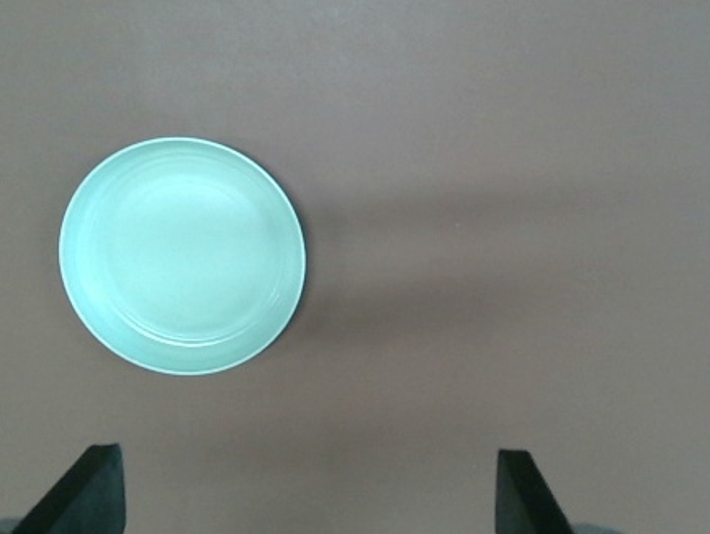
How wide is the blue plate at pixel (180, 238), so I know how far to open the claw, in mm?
roughly 199 millimeters

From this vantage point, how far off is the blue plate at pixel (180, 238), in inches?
20.9 inches from the camera.

